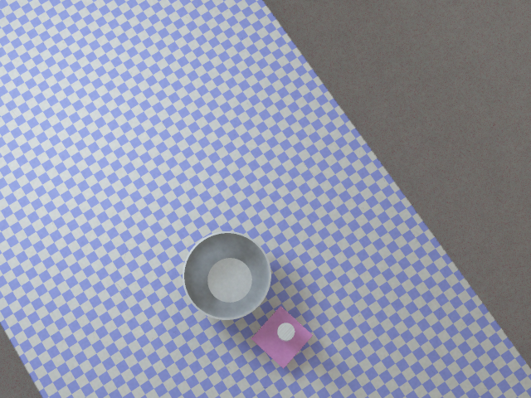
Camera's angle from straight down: 13°
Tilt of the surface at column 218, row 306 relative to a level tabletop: 56°
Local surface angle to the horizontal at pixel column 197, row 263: 64°
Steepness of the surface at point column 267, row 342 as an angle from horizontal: 0°
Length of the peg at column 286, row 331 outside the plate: 0.06 metres
